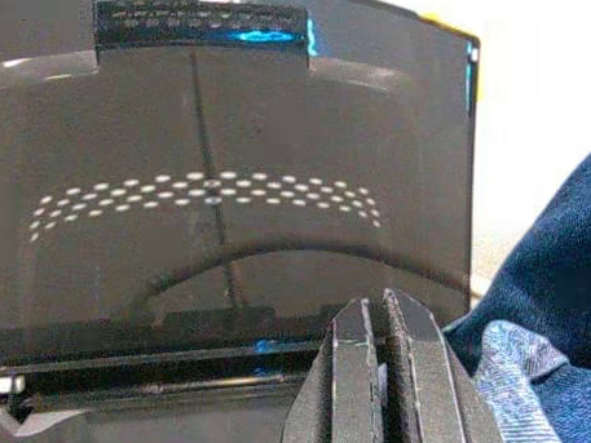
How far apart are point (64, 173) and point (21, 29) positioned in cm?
9.7

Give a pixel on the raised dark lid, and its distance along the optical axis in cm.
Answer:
(189, 168), 39.6 cm

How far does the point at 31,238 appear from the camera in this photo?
0.39 metres

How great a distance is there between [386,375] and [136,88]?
337 millimetres

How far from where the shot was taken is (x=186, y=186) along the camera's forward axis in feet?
1.31

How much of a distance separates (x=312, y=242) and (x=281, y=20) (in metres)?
0.17

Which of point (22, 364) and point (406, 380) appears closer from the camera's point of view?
point (406, 380)

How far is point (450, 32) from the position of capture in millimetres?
413

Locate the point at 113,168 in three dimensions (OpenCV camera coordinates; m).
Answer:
(-0.131, -0.038, 0.386)

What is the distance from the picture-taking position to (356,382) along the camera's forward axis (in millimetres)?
83

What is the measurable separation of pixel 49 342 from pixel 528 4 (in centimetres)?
59.8

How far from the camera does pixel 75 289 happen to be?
401 mm

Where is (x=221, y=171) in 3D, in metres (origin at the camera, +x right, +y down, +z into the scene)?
(-0.055, -0.038, 0.400)

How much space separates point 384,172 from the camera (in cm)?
42.1

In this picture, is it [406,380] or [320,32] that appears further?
[320,32]

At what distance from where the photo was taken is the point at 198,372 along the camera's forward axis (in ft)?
1.35

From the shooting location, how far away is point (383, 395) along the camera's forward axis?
0.09m

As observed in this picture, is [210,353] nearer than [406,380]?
No
